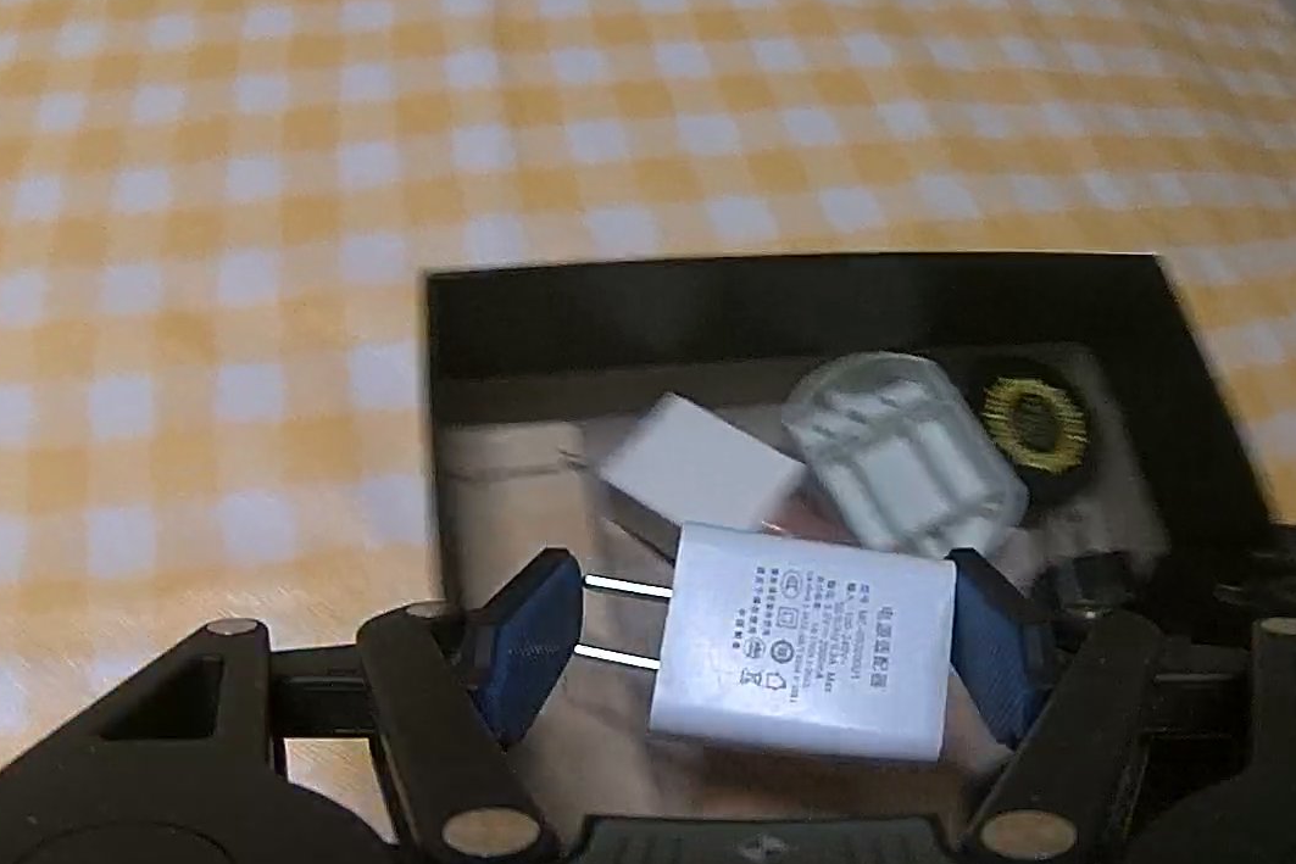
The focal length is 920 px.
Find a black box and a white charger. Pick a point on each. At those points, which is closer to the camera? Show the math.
Black box: at (641, 310), depth ≈ 20.8 cm
White charger: at (806, 657), depth ≈ 13.6 cm
Compare the depths: 13.6 < 20.8
Closer: white charger
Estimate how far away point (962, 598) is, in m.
0.135
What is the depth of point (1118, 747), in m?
0.072
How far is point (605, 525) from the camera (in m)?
0.215
